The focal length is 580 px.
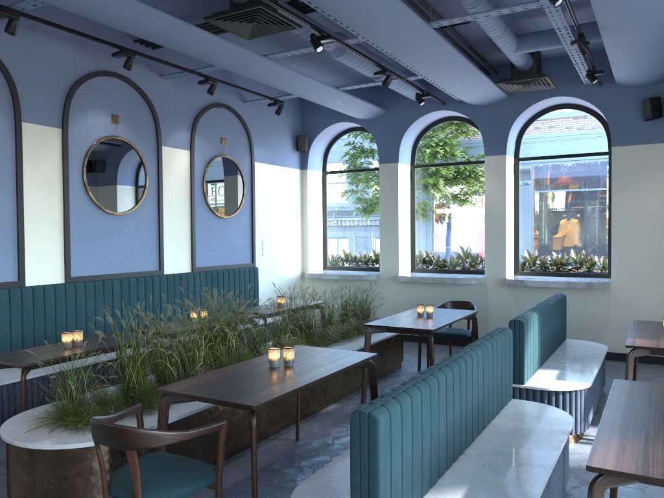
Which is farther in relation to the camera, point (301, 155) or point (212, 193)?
point (301, 155)

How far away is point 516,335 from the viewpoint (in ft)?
14.5

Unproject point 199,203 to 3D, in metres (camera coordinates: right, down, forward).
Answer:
(-1.71, -0.59, 7.40)

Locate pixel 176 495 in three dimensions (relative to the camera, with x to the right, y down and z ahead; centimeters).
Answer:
(-71, 113, 262)

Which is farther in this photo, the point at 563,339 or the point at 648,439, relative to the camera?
the point at 563,339

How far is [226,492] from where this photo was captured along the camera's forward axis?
3611 millimetres

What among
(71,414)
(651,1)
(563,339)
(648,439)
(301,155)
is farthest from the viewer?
(301,155)

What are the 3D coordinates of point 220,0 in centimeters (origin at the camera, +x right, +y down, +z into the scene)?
(-108, -242, 560)

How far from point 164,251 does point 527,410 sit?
4636 mm

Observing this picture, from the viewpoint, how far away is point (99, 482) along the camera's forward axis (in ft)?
10.6

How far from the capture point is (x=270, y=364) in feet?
12.3

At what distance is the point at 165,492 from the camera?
2.61m

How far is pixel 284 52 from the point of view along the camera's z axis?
19.4ft

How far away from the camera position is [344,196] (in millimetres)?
9669

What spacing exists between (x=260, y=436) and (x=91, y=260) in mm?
2816

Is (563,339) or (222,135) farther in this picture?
(222,135)

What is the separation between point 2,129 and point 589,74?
19.8ft

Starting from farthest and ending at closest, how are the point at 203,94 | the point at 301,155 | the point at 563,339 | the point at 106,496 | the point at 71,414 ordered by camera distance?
the point at 301,155 > the point at 203,94 > the point at 563,339 > the point at 71,414 > the point at 106,496

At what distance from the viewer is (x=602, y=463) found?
7.01ft

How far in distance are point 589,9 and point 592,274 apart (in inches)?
137

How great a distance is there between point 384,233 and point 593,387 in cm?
441

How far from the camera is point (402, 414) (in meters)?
2.32

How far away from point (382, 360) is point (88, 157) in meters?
3.81
